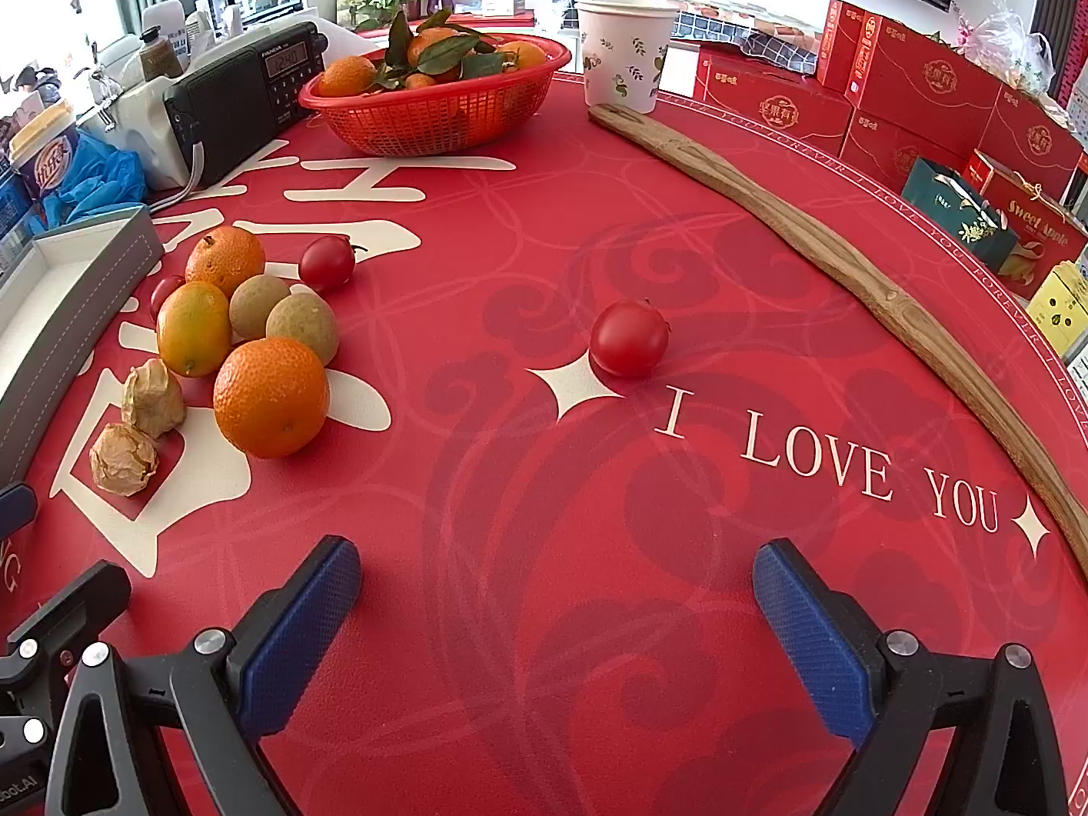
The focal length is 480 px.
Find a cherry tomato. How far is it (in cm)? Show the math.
Location: (630, 335)
Opposite edges: (617, 376), (642, 300)
Apparent size = √((642 − 617)² + (376 − 300)²) = 80 px
True size ≈ 2.4 cm
Distance = focal length × true size / apparent size = 480 × 2.4 / 80 = 14.4 cm
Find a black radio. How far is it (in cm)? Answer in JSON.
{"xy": [233, 103], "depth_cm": 22.9}
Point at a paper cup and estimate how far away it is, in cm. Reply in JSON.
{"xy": [626, 33], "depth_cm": 23.0}
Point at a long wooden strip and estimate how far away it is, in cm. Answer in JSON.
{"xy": [929, 349], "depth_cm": 14.9}
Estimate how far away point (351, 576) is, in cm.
10.3
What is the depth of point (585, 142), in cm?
25.0
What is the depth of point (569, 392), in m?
0.144
